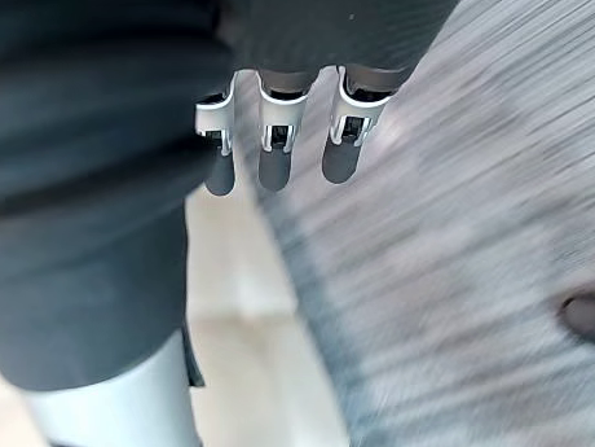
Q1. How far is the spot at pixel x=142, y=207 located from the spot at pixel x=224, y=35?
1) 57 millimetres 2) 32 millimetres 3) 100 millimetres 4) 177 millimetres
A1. 2

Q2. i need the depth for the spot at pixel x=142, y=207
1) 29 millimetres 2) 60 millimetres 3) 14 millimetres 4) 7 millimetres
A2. 2

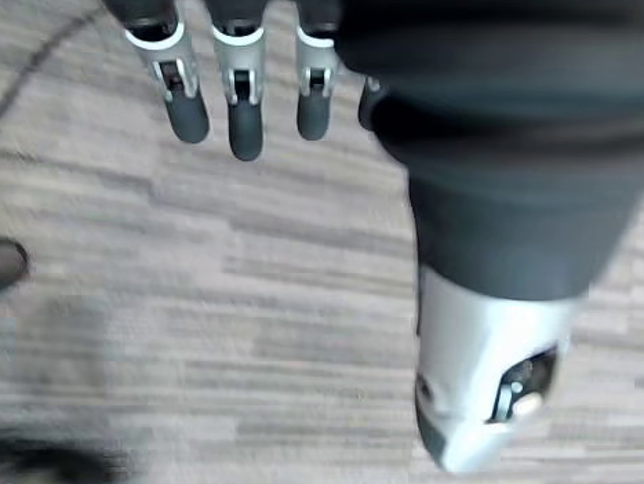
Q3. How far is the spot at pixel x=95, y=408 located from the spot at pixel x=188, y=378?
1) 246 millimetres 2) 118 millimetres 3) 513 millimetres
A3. 2

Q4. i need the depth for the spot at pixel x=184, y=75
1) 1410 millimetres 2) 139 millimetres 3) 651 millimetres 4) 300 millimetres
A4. 2

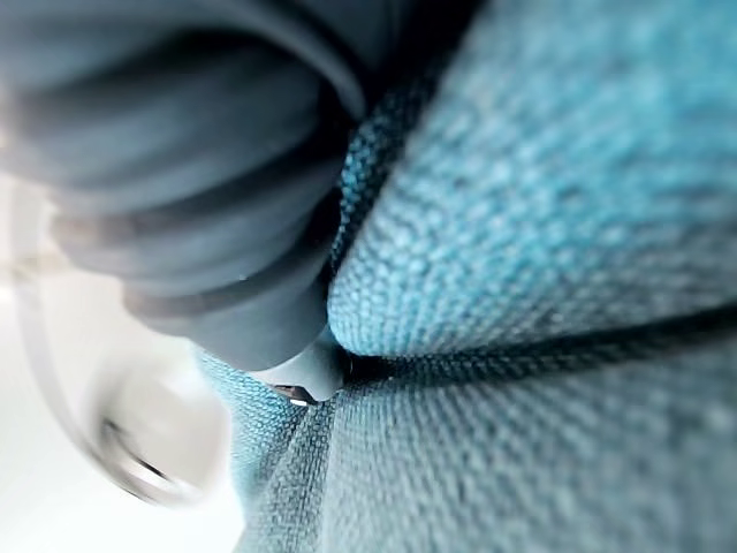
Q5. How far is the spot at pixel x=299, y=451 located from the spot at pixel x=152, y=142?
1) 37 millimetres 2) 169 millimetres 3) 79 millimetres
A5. 3

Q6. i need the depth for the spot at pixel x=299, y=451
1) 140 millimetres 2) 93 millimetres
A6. 2

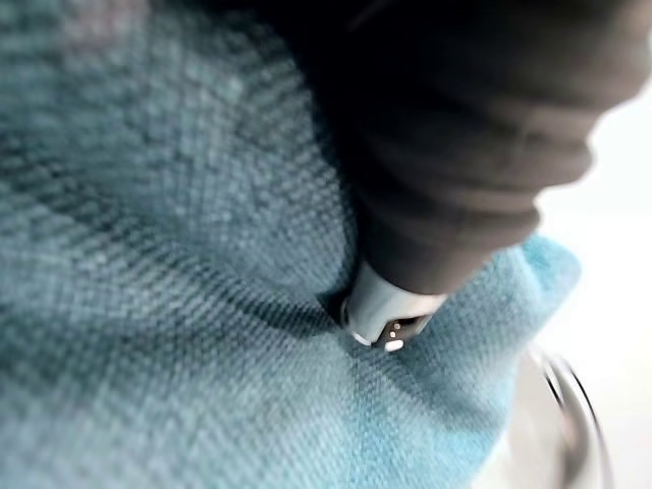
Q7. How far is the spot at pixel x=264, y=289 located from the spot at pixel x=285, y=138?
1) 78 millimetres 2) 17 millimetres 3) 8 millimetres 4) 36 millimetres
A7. 4

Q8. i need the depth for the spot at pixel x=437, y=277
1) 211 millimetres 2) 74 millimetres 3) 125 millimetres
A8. 2

